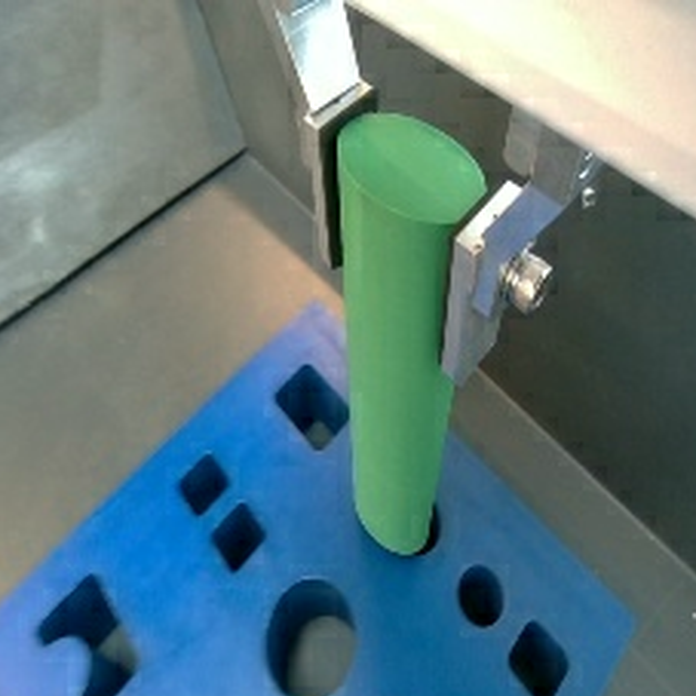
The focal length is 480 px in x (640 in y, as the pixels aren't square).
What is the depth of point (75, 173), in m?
0.405
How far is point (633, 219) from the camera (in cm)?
24.2
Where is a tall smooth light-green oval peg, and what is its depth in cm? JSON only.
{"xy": [406, 185], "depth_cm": 11.4}
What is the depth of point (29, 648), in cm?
22.9
